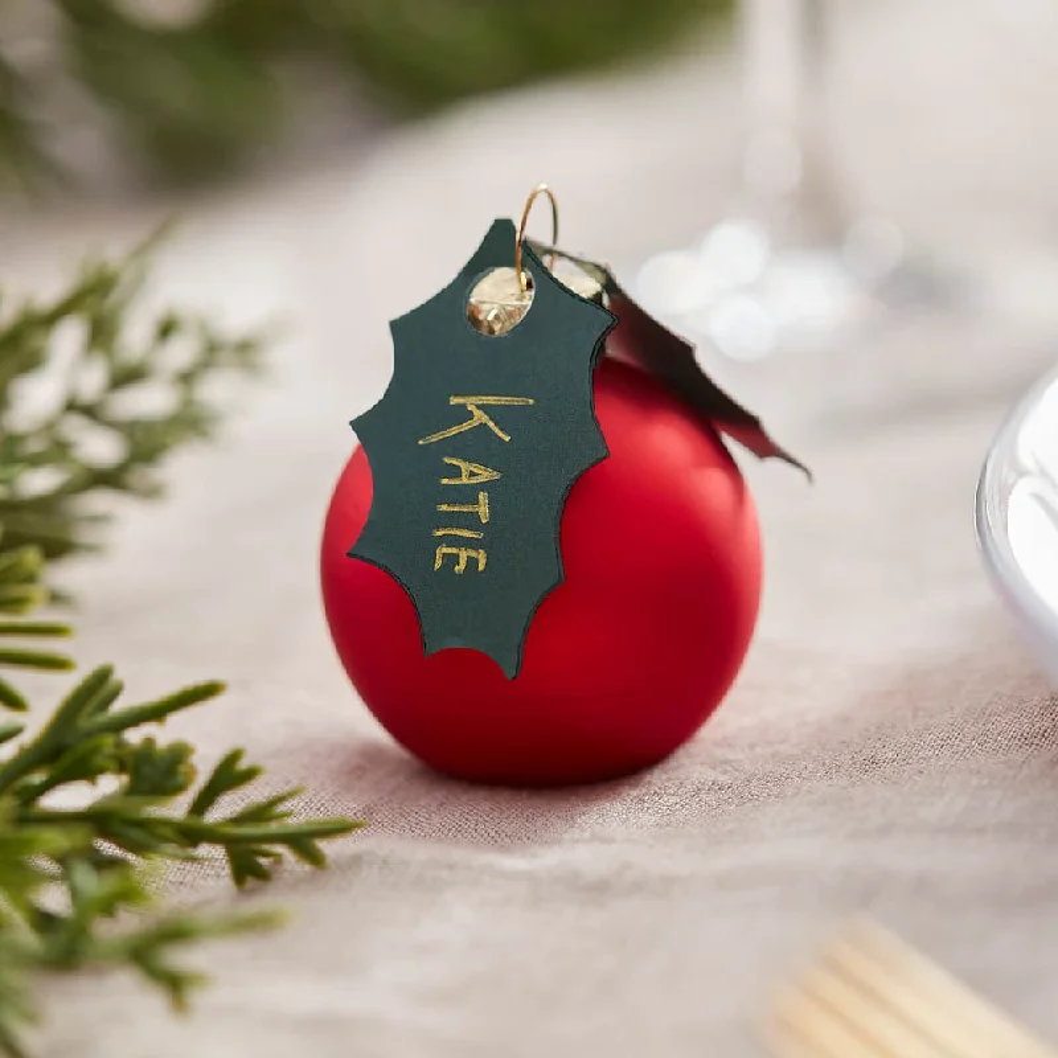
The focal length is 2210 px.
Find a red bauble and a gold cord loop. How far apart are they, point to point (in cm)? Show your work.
Red bauble: pixel (591, 626), depth ≈ 29.8 cm
Gold cord loop: pixel (525, 221), depth ≈ 30.4 cm
Offset across the image ≈ 5.6 cm
Depth offset = 30.4 - 29.8 = 0.6 cm
Distance = √(offset across the image² + depth offset²) = √(5.6² + 0.6²) = 5.6 cm
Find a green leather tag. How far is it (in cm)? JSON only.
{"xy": [480, 454], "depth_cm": 30.2}
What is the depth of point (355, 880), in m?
0.290
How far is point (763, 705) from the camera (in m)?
0.351
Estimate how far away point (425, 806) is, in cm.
31.7
